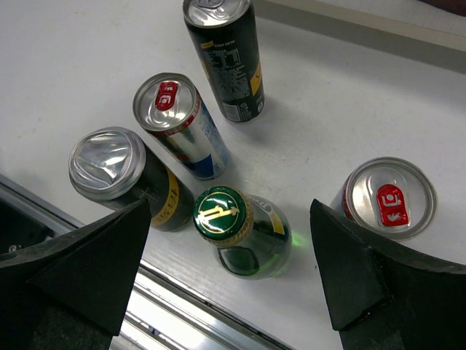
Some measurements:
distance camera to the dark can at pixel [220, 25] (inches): 8.4
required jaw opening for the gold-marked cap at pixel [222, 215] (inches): 1.1
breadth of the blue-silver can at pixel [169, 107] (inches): 1.8
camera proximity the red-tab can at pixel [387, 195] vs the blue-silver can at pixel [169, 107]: red-tab can
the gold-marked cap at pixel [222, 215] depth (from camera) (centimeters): 12.6
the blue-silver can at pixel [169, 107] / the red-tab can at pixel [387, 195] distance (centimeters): 16.0
